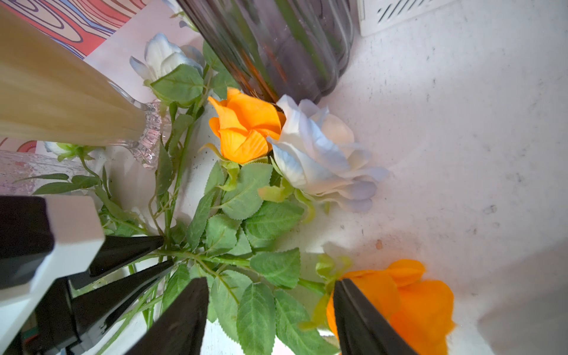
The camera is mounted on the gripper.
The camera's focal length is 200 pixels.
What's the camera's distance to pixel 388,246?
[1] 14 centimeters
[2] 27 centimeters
1
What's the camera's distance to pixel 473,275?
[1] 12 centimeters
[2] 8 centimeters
1
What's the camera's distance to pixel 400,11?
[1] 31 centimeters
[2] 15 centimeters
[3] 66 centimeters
2
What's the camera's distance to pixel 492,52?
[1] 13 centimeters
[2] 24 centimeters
1
